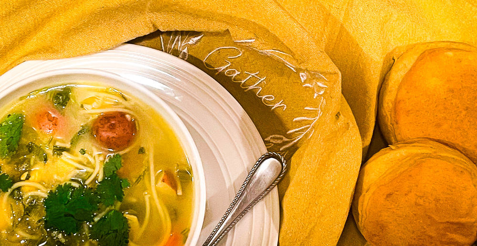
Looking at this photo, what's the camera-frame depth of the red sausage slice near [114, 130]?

Somewhere near 38.2 centimeters.

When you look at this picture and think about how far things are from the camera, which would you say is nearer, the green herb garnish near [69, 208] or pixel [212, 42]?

The green herb garnish near [69, 208] is closer.

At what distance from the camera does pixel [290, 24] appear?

Looks like 42.2 centimeters.

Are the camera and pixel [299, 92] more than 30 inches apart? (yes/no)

no

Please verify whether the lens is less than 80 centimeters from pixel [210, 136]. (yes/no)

yes

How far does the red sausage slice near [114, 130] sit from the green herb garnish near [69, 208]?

It comes to 5.1 centimeters.

